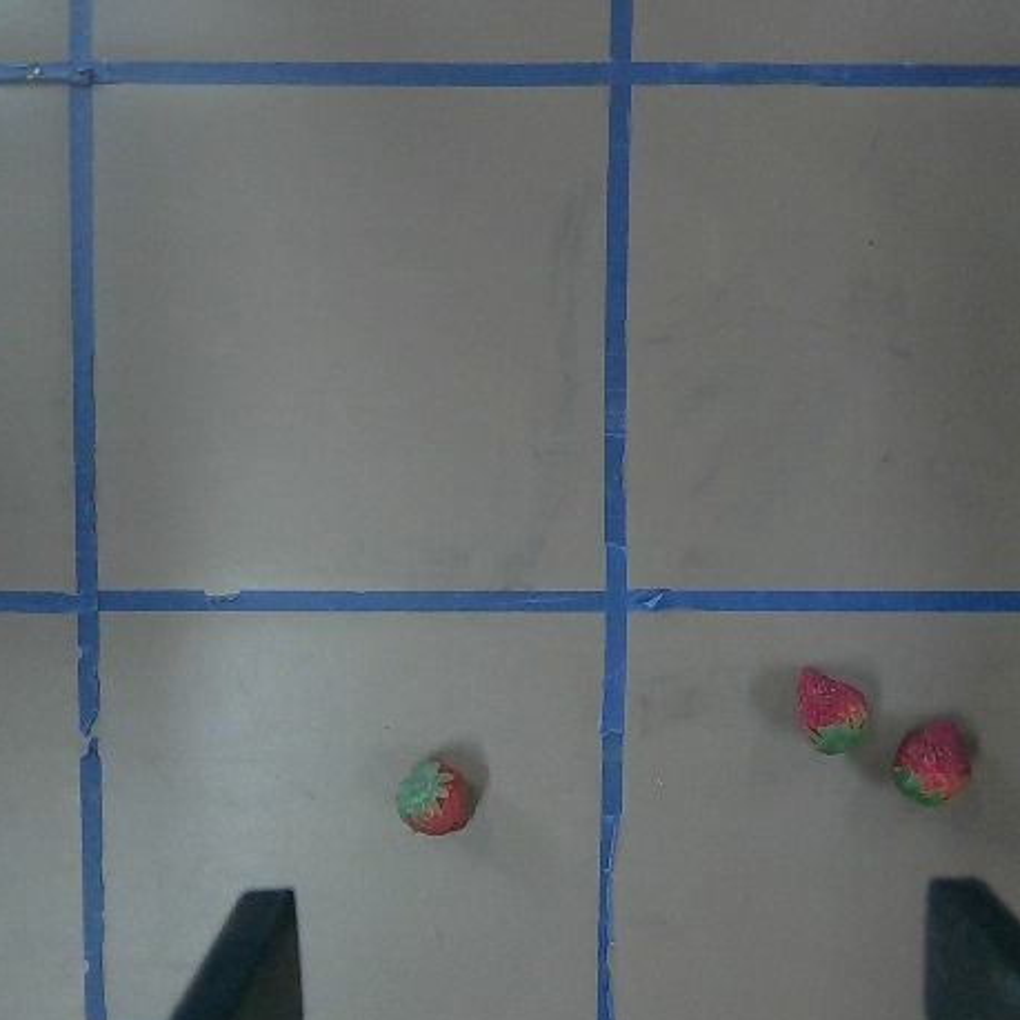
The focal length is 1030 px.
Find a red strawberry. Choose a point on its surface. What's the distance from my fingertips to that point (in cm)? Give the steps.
Where the fingertips would meet: pixel (605, 908), depth ~ 16.0 cm
Red strawberry: pixel (832, 710), depth ~ 44.8 cm
Ahead = object depth - fingertip depth = 44.8 - 16.0 = 28.8 cm
Right of the fingertips ~ 12.0 cm
Down from the fingertips ~ 1.7 cm
Distance = sqrt(ahead**2 + right**2 + down**2) = sqrt(28.8**2 + 12.0**2 + 1.7**2) = 31.2 cm
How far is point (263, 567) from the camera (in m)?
0.470
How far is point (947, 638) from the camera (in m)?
0.474
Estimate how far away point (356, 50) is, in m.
0.453
